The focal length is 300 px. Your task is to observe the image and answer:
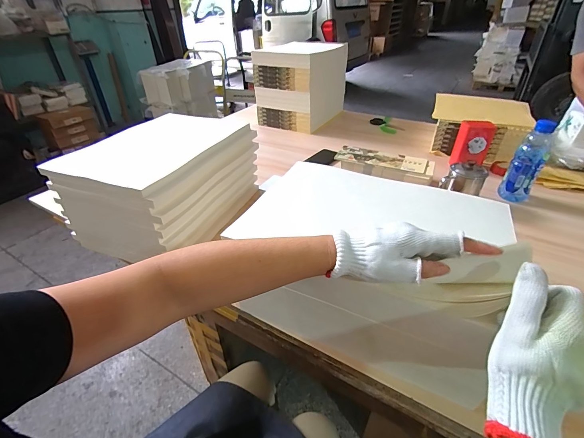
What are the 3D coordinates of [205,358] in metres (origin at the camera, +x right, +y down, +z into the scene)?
(-0.288, 0.461, 0.981)

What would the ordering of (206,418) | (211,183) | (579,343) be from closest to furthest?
1. (579,343)
2. (206,418)
3. (211,183)

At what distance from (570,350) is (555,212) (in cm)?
70.2

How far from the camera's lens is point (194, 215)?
0.616 meters

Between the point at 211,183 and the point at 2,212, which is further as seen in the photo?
the point at 2,212

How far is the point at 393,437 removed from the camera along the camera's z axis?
98.5 centimetres

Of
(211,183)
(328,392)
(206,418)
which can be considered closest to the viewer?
(206,418)

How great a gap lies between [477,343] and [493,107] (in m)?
1.040

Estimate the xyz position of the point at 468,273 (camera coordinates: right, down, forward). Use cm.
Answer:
(19.0, 5.9, 31.7)

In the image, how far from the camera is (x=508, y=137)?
92.4 centimetres

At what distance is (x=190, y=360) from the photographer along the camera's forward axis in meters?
1.277

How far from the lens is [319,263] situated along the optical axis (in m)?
0.333

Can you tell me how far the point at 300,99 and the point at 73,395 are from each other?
1465 mm

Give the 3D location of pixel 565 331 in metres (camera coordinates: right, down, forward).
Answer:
(0.227, 0.093, 0.245)

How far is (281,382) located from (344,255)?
1112 millimetres

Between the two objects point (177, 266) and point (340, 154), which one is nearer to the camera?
point (177, 266)

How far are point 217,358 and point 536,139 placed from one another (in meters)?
1.073

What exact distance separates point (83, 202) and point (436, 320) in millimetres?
635

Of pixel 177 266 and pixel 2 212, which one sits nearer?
pixel 177 266

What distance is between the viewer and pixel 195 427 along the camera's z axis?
515mm

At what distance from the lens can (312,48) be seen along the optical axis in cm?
124.8

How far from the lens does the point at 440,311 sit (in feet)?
1.056

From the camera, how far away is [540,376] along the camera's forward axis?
0.772 feet
